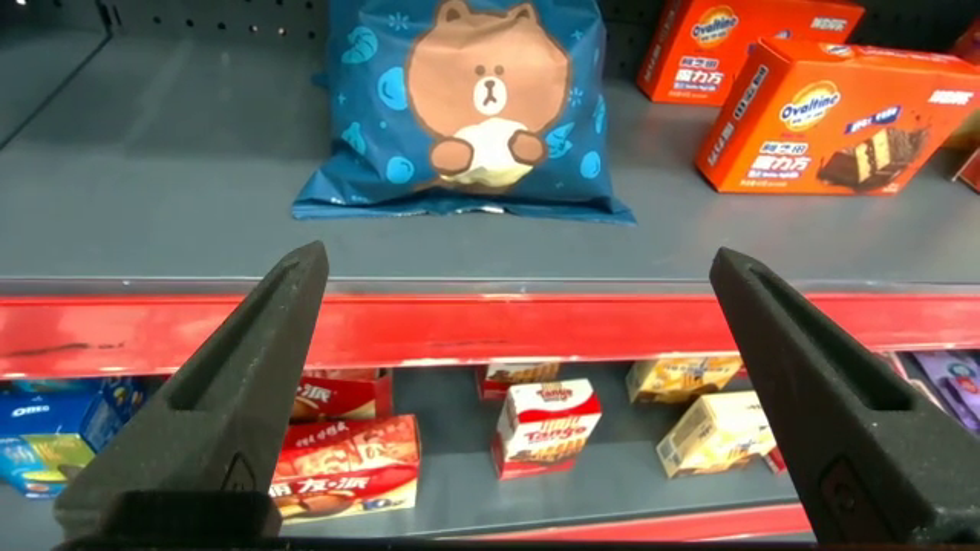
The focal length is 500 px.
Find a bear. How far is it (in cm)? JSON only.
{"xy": [467, 107], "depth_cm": 28.3}
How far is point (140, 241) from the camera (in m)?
0.265
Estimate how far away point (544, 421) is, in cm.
56.0
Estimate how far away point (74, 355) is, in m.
0.239
